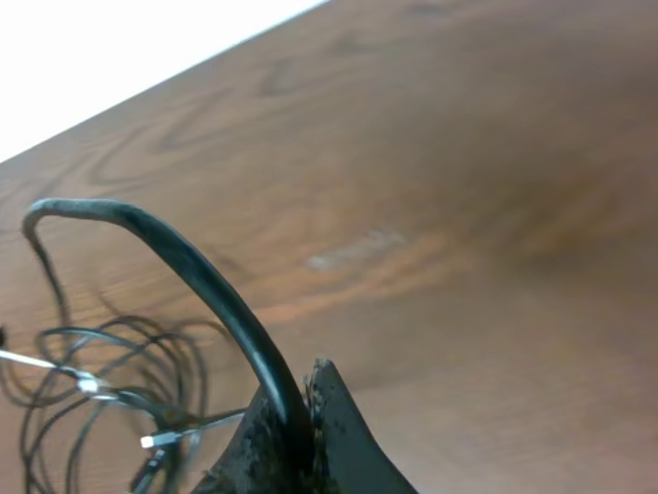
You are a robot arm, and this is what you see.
1. How far into the scene is pixel (352,319), counting from the camera? Measure in metres.
0.355
2. Hey, which is nearer the camera, pixel (634,387) or pixel (226,100)?
pixel (634,387)
3. Looking at this photo, would you say pixel (247,212) is nearer to the camera than pixel (533,221)? True or false?
false
